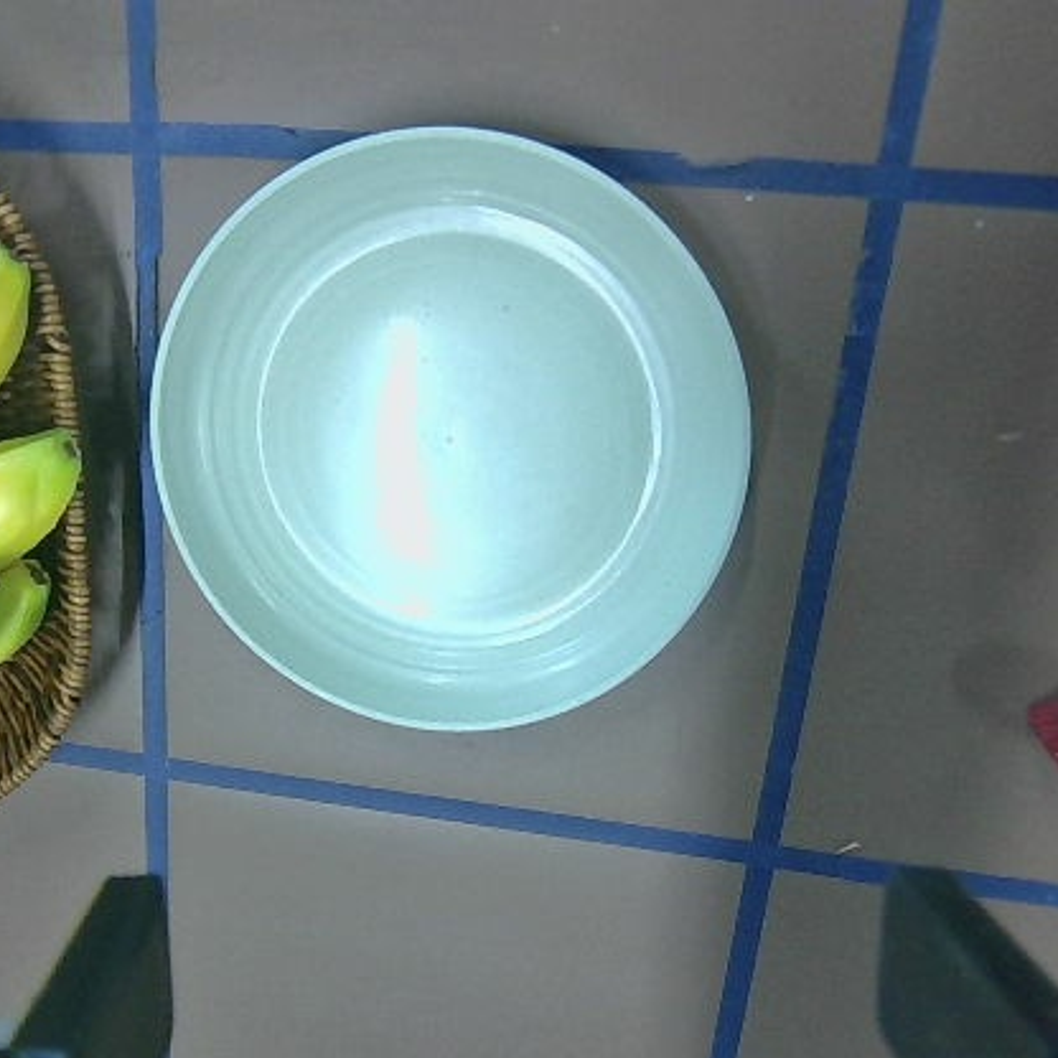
**Question:** Let me know whether the plate at (448, 428) exceeds 10 centimetres in width. Answer yes or no.
**Answer:** yes

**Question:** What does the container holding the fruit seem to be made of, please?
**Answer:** Woven wicker or a similar fibre

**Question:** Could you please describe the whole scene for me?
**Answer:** A round, pale blue-green dish sits empty on a grey surface marked with a grid of blue lines. Part of a woven basket holding green and yellow fruit shows at the left edge, and a bit of something red shows at the right edge. Two dark gripper fingers are visible in the bottom corners.

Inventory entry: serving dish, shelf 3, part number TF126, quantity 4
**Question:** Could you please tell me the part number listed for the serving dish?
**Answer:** TF126

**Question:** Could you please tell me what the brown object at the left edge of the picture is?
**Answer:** A woven basket

**Question:** What's the depth to the plate at (448, 428)? Answer in a sentence.
**Answer:** The depth is 40.1 centimetres.

